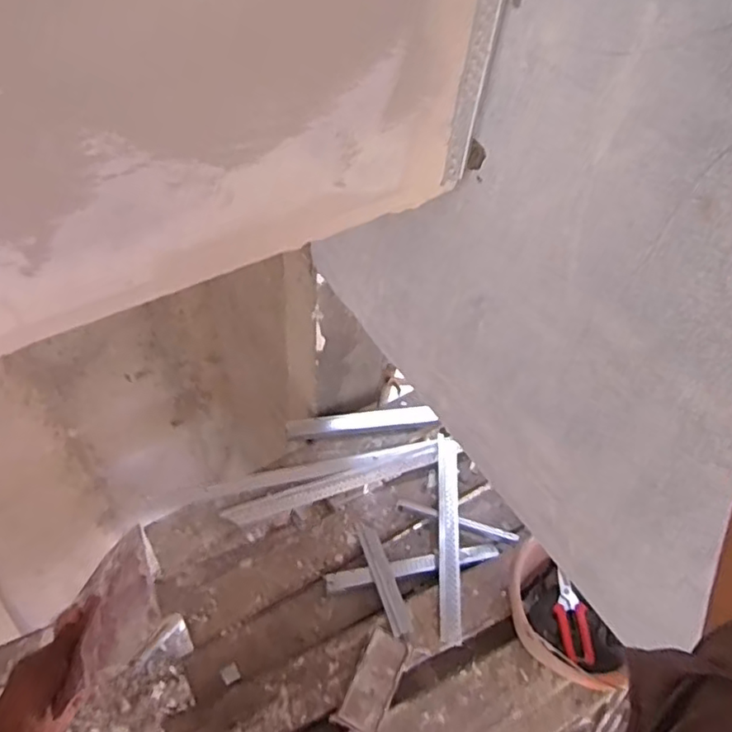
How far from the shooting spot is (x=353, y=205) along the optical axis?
0.50 metres

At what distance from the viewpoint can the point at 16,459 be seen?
1.89m

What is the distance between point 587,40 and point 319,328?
0.79 metres

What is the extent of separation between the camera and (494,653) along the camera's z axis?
1087 millimetres

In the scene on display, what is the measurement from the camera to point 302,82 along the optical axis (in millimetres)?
382

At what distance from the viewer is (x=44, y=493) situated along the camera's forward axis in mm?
2052

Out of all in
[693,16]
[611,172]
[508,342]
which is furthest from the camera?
[508,342]

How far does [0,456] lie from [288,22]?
1893 mm

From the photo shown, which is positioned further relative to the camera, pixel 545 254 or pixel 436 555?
pixel 436 555

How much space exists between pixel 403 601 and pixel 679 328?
823 millimetres

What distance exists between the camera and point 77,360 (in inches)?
67.68

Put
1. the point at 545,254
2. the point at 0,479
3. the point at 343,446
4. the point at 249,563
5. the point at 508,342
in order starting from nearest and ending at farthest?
1. the point at 545,254
2. the point at 508,342
3. the point at 249,563
4. the point at 343,446
5. the point at 0,479

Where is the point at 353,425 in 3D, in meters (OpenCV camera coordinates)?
(-0.028, 0.135, 1.386)

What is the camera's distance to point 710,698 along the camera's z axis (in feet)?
0.66

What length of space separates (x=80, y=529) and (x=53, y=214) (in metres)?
2.16

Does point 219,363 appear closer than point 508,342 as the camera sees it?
No

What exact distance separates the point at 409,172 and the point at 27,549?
2.16 m

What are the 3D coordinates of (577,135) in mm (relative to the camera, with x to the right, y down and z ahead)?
(156, -170, 435)

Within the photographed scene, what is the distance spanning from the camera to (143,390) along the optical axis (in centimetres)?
195.4

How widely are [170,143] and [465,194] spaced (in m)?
0.30

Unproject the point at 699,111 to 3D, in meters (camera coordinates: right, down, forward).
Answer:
(0.202, -0.154, 0.357)

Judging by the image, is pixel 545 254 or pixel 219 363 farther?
pixel 219 363

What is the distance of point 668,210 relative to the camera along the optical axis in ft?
1.32
